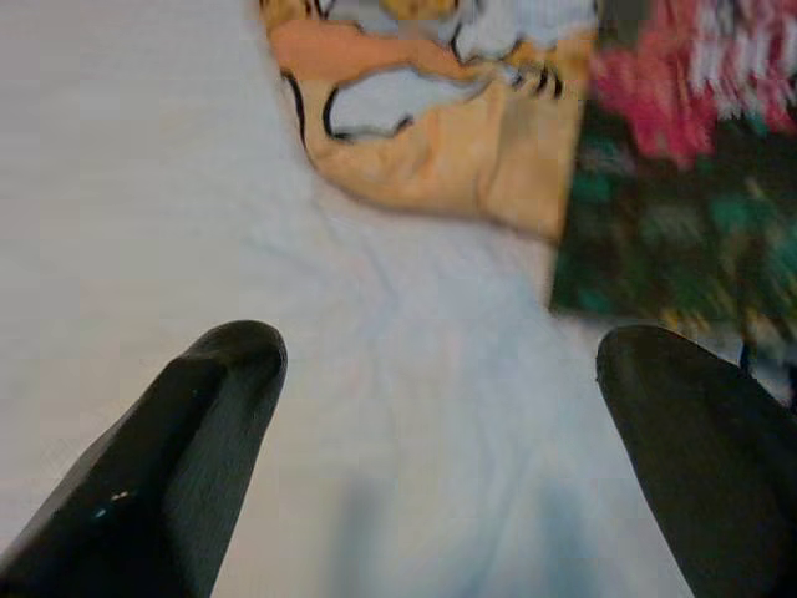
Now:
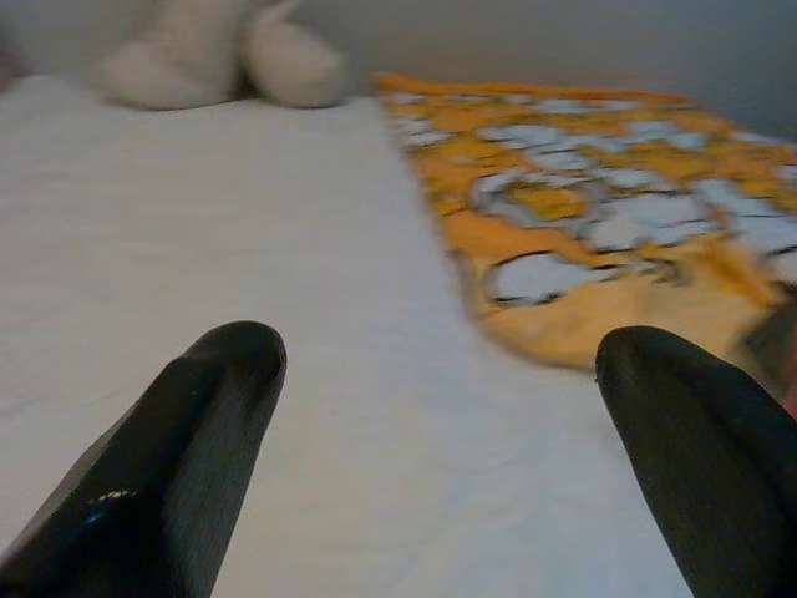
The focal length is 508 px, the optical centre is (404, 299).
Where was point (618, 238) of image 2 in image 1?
[491, 43]
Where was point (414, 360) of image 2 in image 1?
[226, 225]
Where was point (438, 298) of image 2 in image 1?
[264, 138]
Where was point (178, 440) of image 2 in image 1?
on the gripper
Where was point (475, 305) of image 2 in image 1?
[309, 144]
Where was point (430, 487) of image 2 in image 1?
hidden
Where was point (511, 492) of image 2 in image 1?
[339, 381]
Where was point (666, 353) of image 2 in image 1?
on the gripper
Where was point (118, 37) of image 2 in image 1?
out of view
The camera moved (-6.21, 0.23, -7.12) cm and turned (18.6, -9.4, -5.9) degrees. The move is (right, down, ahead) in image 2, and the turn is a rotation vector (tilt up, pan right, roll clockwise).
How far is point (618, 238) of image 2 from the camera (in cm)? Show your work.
Match in image 1: (491, 43)
Lens distortion: small
Without the rotation = (491, 43) rotated by (-18.6, 9.4, 5.9) degrees = (584, 233)
Parallax in x = 584 - 618 = -34 px
Pixels from centre = 584 - 404 = 180 px
Depth = (focal length · move right - pixels from centre · move ahead) / parallax = (508 · (-6.21) - 180 · (-7.12)) / (-34) = (-3154.68 - (-1281.6)) / (-34) = -1873.08 / (-34) = 55.1 cm
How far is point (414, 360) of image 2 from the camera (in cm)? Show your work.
Match in image 1: (226, 225)
Lens distortion: small
Without the rotation = (226, 225) rotated by (-18.6, 9.4, 5.9) degrees = (315, 378)
Parallax in x = 315 - 414 = -99 px
Pixels from centre = 315 - 404 = -89 px
Depth = (focal length · move right - pixels from centre · move ahead) / parallax = (508 · (-6.21) - (-89) · (-7.12)) / (-99) = (-3154.68 - 633.68) / (-99) = -3788.36 / (-99) = 38.3 cm
